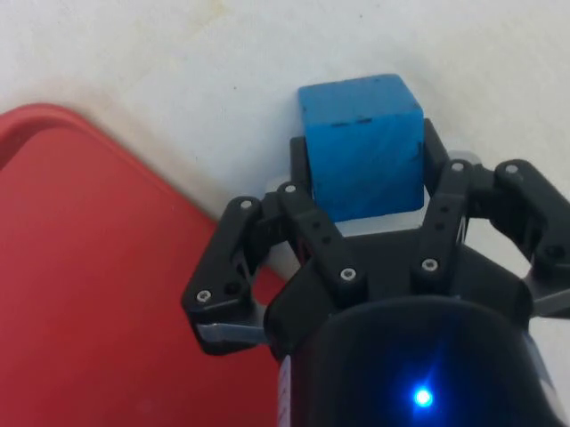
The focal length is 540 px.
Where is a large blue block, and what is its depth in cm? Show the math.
Position in the image: (362, 122)
Edges: (308, 156), (422, 139)
Apparent size = sqrt((422 - 308)**2 + (156 - 139)**2) = 115 px
Real size ~ 4.4 cm
Depth = focal length * real size / apparent size = 540 * 4.4 / 115 = 20.7 cm
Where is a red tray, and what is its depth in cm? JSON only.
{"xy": [101, 244], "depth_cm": 29.5}
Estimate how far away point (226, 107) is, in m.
0.265
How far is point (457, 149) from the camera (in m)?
0.292
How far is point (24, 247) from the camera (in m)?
0.290
